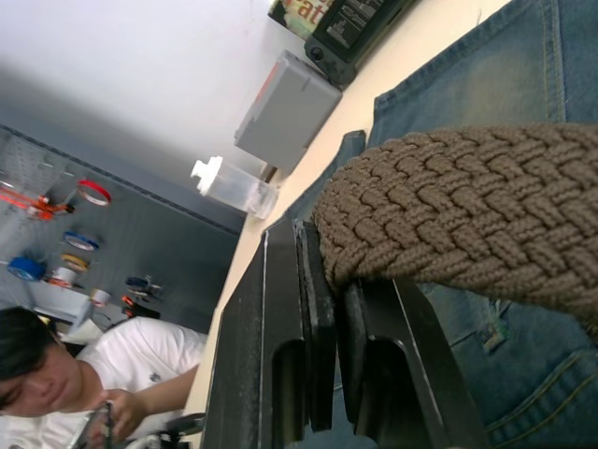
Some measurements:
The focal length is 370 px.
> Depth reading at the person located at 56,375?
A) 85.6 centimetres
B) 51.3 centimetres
A
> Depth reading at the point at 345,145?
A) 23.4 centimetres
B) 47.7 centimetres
B
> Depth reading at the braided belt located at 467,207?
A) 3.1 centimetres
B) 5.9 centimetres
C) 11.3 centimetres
B
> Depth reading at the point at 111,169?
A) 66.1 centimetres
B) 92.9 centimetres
B
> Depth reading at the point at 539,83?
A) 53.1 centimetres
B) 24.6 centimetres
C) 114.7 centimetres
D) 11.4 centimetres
B
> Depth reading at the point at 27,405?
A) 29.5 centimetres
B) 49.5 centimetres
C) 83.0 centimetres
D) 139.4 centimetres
C
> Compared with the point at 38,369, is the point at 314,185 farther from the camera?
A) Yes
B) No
B
